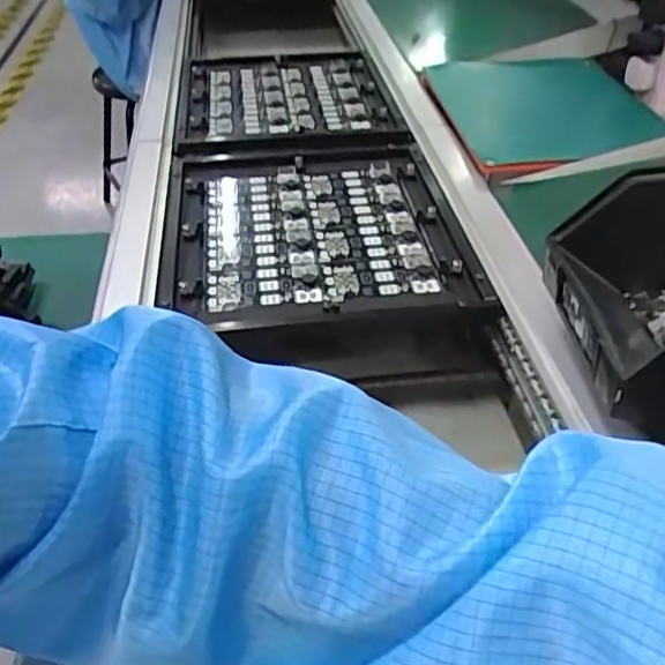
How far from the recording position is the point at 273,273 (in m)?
0.60

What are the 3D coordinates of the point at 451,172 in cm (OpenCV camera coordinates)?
(12.9, -17.3, 73.3)

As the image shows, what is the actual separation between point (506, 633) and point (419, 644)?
0.096 ft

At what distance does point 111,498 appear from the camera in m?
0.24

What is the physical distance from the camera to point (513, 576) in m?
0.21

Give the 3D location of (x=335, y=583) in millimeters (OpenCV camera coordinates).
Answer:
(1, 90, 243)

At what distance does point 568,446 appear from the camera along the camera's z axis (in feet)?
0.80

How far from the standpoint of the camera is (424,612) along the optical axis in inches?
8.80

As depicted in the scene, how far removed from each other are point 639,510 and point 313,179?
58.2 centimetres

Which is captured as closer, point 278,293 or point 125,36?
point 278,293

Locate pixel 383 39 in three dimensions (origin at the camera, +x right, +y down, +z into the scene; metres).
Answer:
(0.082, -0.469, 1.089)

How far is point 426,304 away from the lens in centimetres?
57.0

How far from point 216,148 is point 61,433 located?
60.8cm

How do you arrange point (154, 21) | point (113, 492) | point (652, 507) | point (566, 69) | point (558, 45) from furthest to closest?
1. point (154, 21)
2. point (558, 45)
3. point (566, 69)
4. point (113, 492)
5. point (652, 507)

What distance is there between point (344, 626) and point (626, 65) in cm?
102.3

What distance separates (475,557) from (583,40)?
1.01m

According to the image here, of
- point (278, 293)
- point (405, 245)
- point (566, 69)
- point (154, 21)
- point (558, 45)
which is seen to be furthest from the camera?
point (154, 21)

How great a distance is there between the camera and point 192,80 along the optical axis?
956mm

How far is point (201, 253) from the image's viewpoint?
25.25 inches

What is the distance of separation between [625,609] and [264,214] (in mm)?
544

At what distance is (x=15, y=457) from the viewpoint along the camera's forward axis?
0.733 feet

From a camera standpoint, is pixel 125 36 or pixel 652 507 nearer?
pixel 652 507

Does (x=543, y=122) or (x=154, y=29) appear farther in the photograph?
(x=154, y=29)
